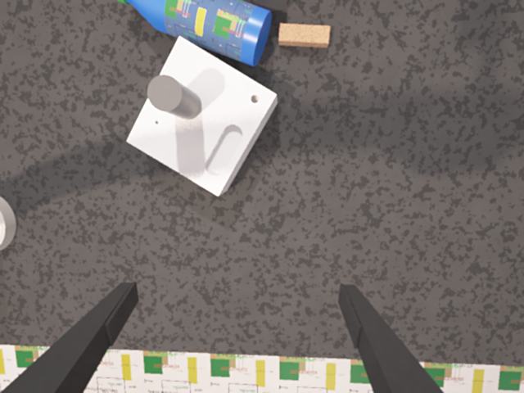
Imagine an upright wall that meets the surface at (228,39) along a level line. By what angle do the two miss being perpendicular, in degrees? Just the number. 41
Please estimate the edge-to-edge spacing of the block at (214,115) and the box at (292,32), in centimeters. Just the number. 6
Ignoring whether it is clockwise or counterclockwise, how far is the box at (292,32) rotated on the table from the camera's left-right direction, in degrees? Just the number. 4
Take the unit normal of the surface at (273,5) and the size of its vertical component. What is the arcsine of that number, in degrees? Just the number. 0
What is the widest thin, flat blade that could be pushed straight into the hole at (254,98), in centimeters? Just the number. 1
